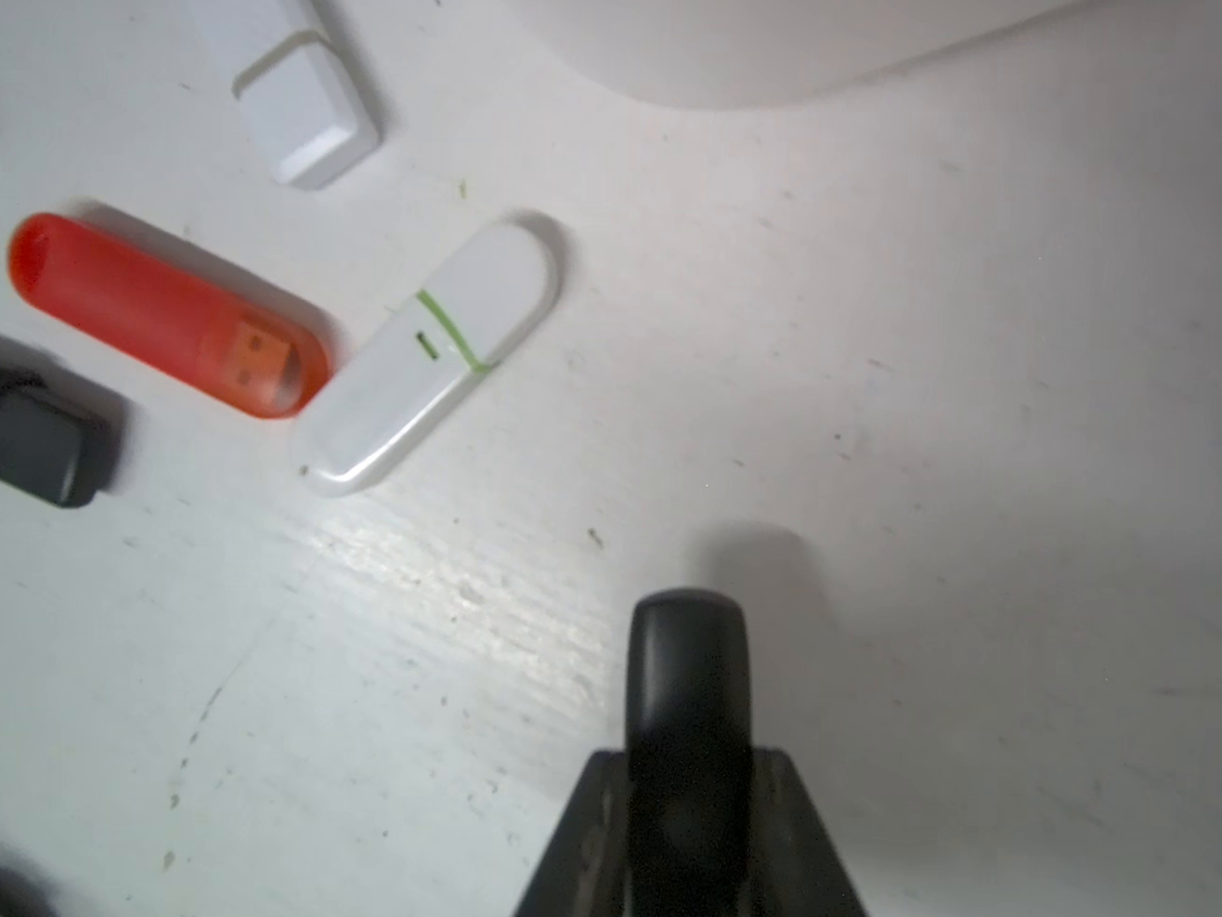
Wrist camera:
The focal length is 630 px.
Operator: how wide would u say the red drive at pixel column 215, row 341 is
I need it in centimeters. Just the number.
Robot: 1.7
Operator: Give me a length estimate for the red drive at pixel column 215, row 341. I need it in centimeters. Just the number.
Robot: 6.3
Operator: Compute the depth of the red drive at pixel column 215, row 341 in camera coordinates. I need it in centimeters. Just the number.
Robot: 10.9
